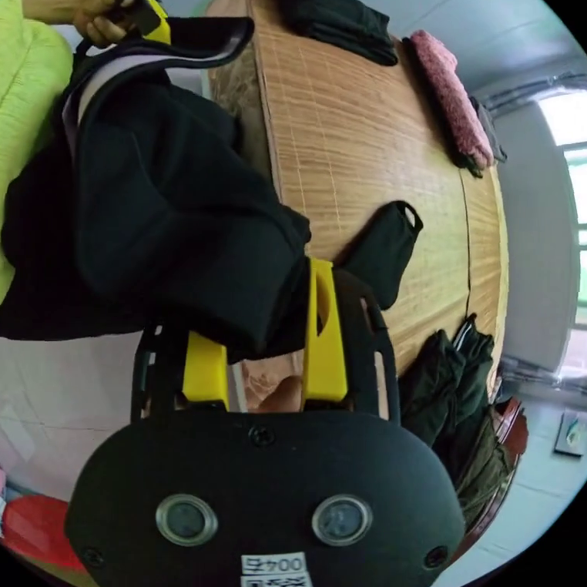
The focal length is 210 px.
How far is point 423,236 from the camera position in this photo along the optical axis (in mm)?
487

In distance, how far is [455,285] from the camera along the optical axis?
1.978ft

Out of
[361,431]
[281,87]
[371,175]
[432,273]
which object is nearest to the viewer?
[361,431]

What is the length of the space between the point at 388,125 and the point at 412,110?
0.649 feet

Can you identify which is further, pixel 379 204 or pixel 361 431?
pixel 379 204

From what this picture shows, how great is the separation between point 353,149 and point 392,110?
0.26 meters

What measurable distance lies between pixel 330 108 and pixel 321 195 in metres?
0.21

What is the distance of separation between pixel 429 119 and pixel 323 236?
25.92 inches

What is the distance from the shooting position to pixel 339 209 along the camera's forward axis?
14.04 inches

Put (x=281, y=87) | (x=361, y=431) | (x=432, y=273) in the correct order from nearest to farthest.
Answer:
(x=361, y=431)
(x=281, y=87)
(x=432, y=273)

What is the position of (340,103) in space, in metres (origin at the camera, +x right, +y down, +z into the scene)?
(0.112, -0.393, 0.339)

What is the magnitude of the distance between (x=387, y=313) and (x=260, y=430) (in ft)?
1.46

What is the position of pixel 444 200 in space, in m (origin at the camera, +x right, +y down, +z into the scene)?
(0.476, -0.269, 0.536)

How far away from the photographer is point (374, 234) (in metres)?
0.37

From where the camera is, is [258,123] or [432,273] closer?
[258,123]

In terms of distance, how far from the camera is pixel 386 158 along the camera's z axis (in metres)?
0.41

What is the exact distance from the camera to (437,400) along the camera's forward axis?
471mm

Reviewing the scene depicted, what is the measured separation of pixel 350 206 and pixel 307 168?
0.10m

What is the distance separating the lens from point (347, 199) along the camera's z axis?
0.36m

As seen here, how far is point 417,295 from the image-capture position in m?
0.50

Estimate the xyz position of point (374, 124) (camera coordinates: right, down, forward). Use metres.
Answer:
(0.202, -0.382, 0.385)

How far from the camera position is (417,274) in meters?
0.49

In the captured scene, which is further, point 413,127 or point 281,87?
point 413,127
